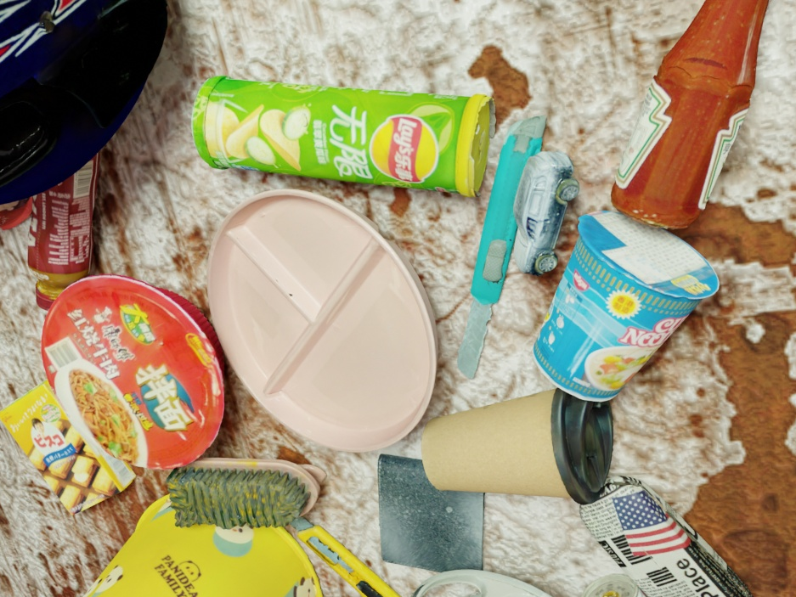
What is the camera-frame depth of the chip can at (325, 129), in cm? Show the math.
Opposite edges: (190, 125), (490, 144)
True size parallel to the image plane ≈ 22.1 cm
Size in the image = √((490 - 190)² + (144 - 125)²) = 301 px
Focal length ≈ 780 px
Depth = focal length · true size / size in the image = 780 · 22.1 / 301 = 57.3 cm
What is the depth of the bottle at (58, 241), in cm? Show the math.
Opposite edges: (97, 154), (42, 309)
True size parallel to the image plane ≈ 14.8 cm
Size in the image = √((97 - 42)² + (309 - 154)²) = 164 px
Depth = focal length · true size / size in the image = 780 · 14.8 / 164 = 70.4 cm
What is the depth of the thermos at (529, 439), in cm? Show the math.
Opposite edges: (422, 432), (613, 450)
True size parallel to the image plane ≈ 15.0 cm
Size in the image = √((613 - 422)² + (450 - 432)²) = 192 px
Depth = focal length · true size / size in the image = 780 · 15.0 / 192 = 60.9 cm
